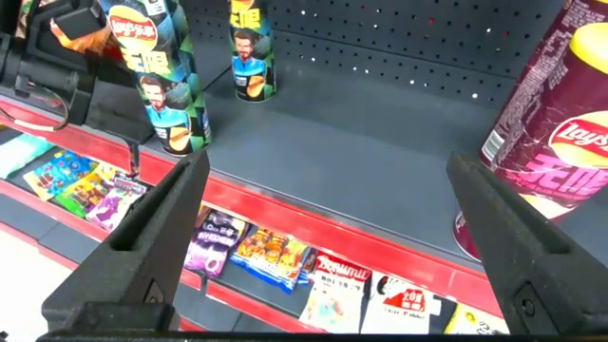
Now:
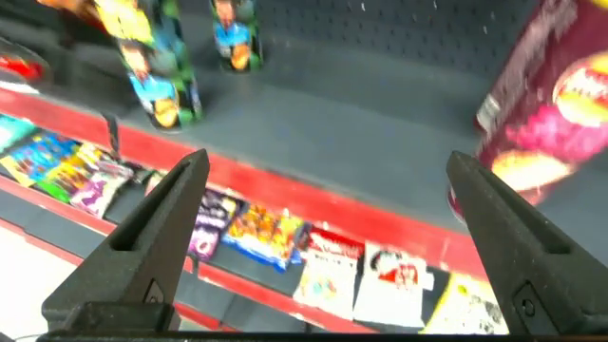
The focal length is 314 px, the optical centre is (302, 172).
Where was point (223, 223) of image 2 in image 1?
[232, 242]
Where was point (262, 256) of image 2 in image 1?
[270, 276]
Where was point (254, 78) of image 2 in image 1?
[266, 106]
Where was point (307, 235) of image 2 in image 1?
[314, 256]
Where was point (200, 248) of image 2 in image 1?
[209, 266]
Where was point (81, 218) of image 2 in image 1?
[94, 232]
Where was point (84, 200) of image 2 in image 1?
[98, 216]
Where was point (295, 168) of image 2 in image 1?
[305, 196]
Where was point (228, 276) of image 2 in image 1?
[235, 295]
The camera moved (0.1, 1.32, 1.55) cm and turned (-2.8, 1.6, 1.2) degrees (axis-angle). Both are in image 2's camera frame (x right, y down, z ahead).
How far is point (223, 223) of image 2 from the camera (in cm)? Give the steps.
Same point in image 1: (232, 242)
Lens distortion: small
Corrected for the turn = (232, 242) rotated by (2.8, -1.6, -1.2) degrees = (225, 228)
Parallax in y = 228 - 223 = 5 px, too small to triangulate
Depth ~ 75.0 cm
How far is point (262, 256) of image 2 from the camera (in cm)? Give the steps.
Same point in image 1: (270, 276)
Lens distortion: small
Corrected for the turn = (270, 276) rotated by (2.8, -1.6, -1.2) degrees = (264, 260)
Parallax in y = 260 - 256 = 4 px, too small to triangulate
Depth ~ 68.9 cm
